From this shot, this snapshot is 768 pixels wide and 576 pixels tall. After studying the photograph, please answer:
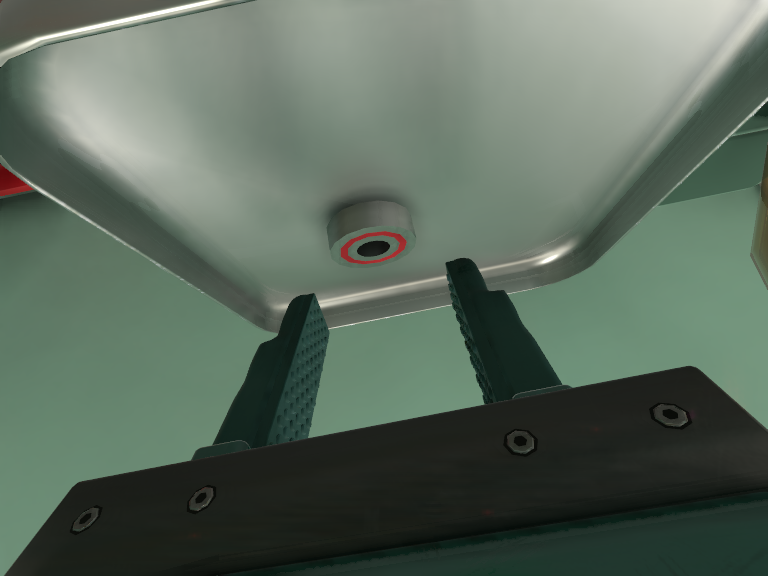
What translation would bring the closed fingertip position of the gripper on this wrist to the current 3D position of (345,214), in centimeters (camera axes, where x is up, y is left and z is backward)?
(3.2, 1.5, 0.7)

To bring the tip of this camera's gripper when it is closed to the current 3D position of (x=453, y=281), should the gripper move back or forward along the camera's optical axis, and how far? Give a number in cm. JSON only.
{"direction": "back", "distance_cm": 2.3}

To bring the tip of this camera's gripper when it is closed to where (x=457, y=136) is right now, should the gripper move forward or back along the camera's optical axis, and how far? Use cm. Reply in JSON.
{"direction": "back", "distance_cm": 2.9}

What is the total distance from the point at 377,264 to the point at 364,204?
3.5 cm

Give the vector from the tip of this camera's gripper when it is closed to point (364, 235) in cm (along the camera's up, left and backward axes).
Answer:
(2.4, 0.8, 0.7)

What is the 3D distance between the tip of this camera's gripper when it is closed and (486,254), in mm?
90

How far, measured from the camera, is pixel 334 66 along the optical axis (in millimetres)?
93

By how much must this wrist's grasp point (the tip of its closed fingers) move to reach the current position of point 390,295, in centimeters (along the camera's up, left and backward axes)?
(0.0, -0.4, -8.6)

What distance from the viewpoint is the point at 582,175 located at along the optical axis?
0.158m

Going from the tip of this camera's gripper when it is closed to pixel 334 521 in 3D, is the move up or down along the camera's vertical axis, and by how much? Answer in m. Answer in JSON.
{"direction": "down", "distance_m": 0.028}

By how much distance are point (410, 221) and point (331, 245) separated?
0.033 metres

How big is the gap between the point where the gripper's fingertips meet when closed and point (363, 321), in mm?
85

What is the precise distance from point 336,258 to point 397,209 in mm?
33

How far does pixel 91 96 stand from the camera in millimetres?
89

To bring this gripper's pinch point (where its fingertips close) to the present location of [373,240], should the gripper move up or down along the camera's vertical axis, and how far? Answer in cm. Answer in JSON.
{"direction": "up", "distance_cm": 2.3}

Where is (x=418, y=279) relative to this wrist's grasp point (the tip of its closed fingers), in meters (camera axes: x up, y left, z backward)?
(0.009, -0.021, -0.082)

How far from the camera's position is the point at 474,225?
0.182m

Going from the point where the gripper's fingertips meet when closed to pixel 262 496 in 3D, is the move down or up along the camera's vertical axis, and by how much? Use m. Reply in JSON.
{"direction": "down", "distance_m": 0.028}

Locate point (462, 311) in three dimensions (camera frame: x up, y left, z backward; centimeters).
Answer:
(-0.7, -2.4, -11.5)

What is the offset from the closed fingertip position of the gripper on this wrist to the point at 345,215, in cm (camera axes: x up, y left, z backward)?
(3.2, 1.5, 0.7)
